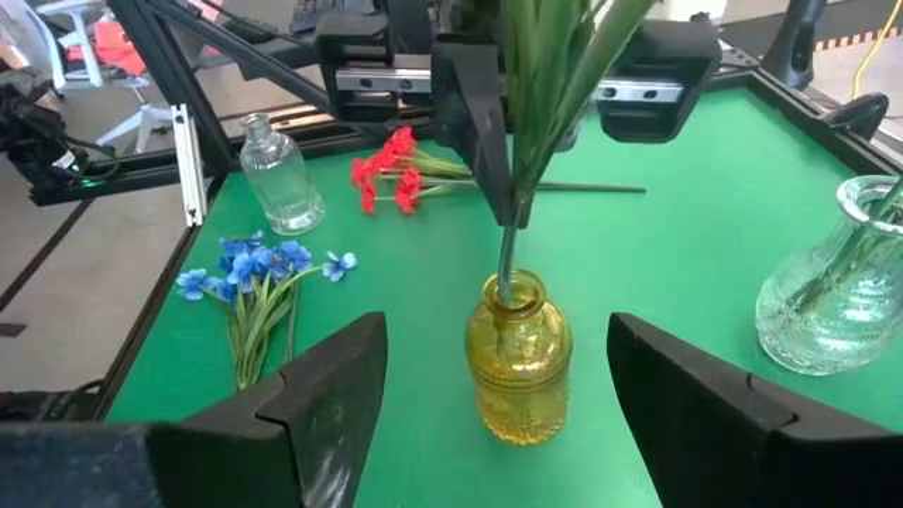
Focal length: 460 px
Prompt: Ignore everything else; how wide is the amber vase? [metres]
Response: 0.059 meters.

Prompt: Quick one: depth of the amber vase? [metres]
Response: 0.252 meters.

